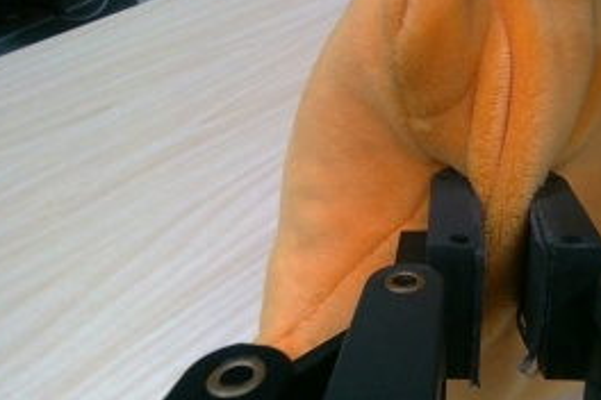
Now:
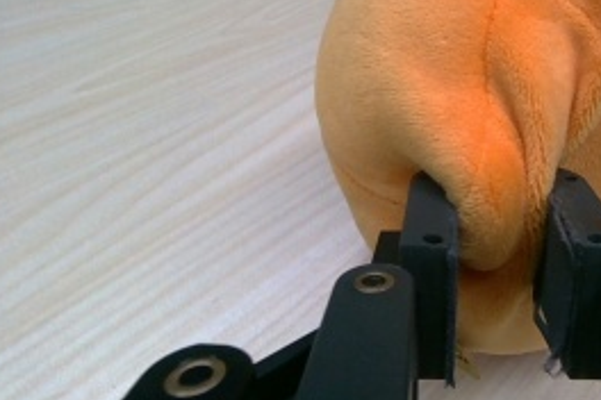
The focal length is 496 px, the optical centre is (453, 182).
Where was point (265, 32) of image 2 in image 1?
hidden
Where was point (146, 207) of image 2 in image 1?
[248, 224]
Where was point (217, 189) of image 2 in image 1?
hidden
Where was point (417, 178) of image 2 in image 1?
moved
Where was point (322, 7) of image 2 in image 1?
hidden
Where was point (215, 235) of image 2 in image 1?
hidden
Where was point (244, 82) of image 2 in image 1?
hidden
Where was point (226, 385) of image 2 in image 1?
on the gripper
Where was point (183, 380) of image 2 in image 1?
on the gripper
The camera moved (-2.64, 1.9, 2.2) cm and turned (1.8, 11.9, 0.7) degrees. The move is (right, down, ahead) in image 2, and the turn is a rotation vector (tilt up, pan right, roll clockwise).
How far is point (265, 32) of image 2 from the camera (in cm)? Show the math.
Same point in image 1: hidden, so can't triangulate
Depth ≈ 27.4 cm
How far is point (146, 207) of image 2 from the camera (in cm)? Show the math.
Same point in image 1: (248, 224)
Lens distortion: small
With the camera's turn undone = (248, 224) rotated by (-1.8, -11.9, -0.7) degrees = (114, 249)
Shift in y = 249 − 207 = 42 px
Pixels from centre = 249 − 182 = 67 px
Depth = (focal length × move down − pixels from centre × move ahead) ÷ shift = (496 × 1.9 − 67 × 2.2) ÷ 42 = (942.4 − 147.4) ÷ 42 = 795 ÷ 42 = 18.9 cm
